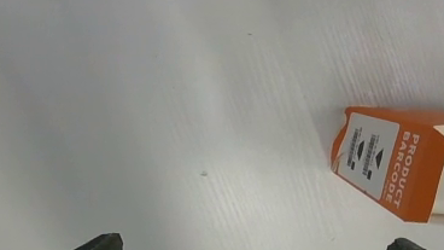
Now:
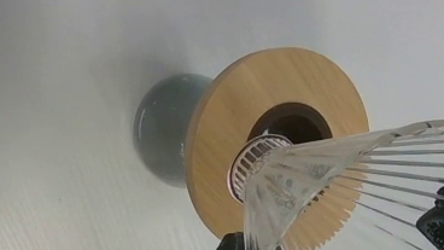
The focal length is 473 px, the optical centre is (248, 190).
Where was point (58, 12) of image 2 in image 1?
out of view
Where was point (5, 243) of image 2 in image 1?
[387, 3]
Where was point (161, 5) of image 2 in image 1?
out of view
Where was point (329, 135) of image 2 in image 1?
out of view
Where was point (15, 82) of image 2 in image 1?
out of view
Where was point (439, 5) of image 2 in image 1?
out of view
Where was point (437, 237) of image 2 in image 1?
moved
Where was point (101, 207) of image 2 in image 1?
out of view
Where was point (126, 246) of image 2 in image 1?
out of view
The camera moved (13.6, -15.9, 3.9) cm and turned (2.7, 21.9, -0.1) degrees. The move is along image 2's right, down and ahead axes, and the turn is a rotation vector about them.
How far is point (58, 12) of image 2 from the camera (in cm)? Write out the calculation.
Match in image 1: out of view, so can't triangulate
Depth ≈ 31.8 cm
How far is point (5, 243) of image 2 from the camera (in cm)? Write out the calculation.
Match in image 1: (387, 3)
Lens distortion: small
Corrected for the turn = (387, 3) rotated by (-2.7, -21.9, 0.1) degrees = (202, 35)
Shift in y = 35 − 243 = -208 px
Pixels from centre = 35 − 190 = -155 px
Depth = (focal length × move down − pixels from centre × move ahead) ÷ shift = (473 × (-15.9) − (-155) × 3.9) ÷ (-208) = (-7520.7 − (-604.5)) ÷ (-208) = -6916.2 ÷ (-208) = 33.3 cm
